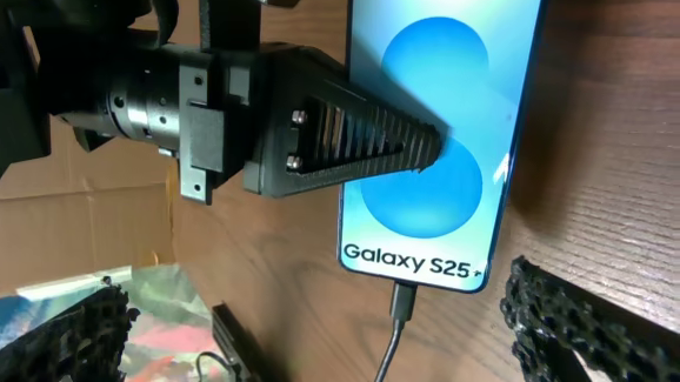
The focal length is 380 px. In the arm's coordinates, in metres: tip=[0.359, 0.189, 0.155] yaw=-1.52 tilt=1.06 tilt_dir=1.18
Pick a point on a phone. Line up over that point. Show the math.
Phone: at (446, 12)
Going straight down, the gripper lands at: (595, 235)
Error right in the image ≈ -0.022 m
Error up in the image ≈ 0.095 m
Image right, in the arm's axes = (cos(yaw), sin(yaw)) = (cos(-1.52), sin(-1.52)) = (0.051, -0.999)
Image up, in the arm's axes = (-sin(yaw), cos(yaw)) = (0.999, 0.051)
Move = error right × image right + error up × image up = -0.022 × (0.051, -0.999) + 0.095 × (0.999, 0.051) = (0.094, 0.027) m
Target = tip + move = (0.359, 0.189) + (0.094, 0.027) = (0.453, 0.216) m
Distance to move = √(0.094² + 0.027²) = 0.098 m
Already lined up (within 0.02 m)? 0.098 ≥ 0.02, so no
